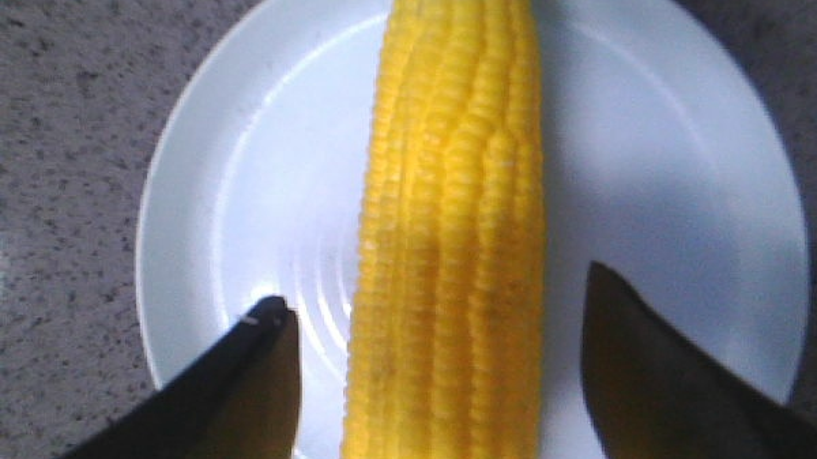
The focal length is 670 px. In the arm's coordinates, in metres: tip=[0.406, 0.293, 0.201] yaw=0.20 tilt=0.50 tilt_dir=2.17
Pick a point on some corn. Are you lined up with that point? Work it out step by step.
Corn: pixel (445, 319)
Spot straight below the gripper: (480, 313)
Gap right in the picture ≈ -0.007 m
Gap up in the picture ≈ -0.002 m
Picture right, in the arm's axes = (cos(yaw), sin(yaw)) = (cos(0.20), sin(0.20)) = (0.980, 0.199)
Picture up, in the arm's axes = (-sin(yaw), cos(yaw)) = (-0.199, 0.980)
Move = gap right · picture right + gap up · picture up = -0.007 · (0.980, 0.199) + (-0.002) · (-0.199, 0.980) = (-0.006, -0.003) m
Goal = tip + move = (0.406, 0.293) + (-0.006, -0.003) = (0.400, 0.290) m
Distance to move = √((-0.006)² + (-0.003)²) = 0.007 m
Lined up (within 0.02 m)? 0.007 < 0.02, so yes
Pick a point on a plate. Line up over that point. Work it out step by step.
Plate: pixel (670, 180)
Spot straight below the gripper: (480, 313)
Gap right in the picture ≈ 0.047 m
Gap up in the picture ≈ 0.030 m
Picture right, in the arm's axes = (cos(yaw), sin(yaw)) = (cos(0.20), sin(0.20)) = (0.980, 0.199)
Picture up, in the arm's axes = (-sin(yaw), cos(yaw)) = (-0.199, 0.980)
Move = gap right · picture right + gap up · picture up = 0.047 · (0.980, 0.199) + 0.030 · (-0.199, 0.980) = (0.040, 0.039) m
Goal = tip + move = (0.406, 0.293) + (0.040, 0.039) = (0.446, 0.332) m
Distance to move = √(0.040² + 0.039²) = 0.056 m
Lined up before the move (within 0.02 m)? 0.056 ≥ 0.02, so no
